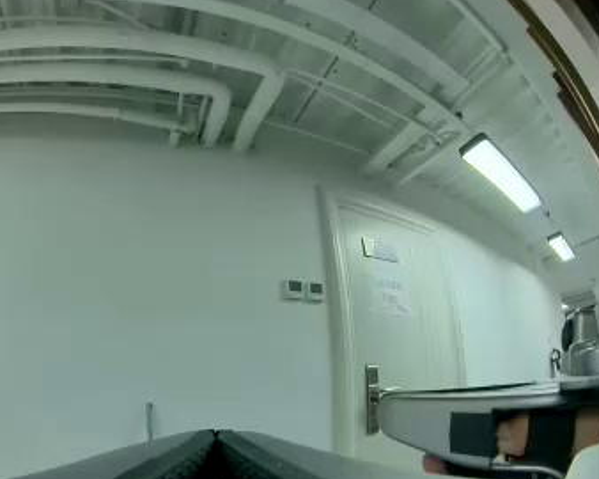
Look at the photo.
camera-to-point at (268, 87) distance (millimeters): 1213
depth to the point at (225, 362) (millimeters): 963
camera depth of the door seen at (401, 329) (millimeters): 1608
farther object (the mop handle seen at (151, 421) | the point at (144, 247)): point at (144, 247)
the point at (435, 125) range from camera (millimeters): 1838
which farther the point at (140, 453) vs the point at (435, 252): point at (435, 252)
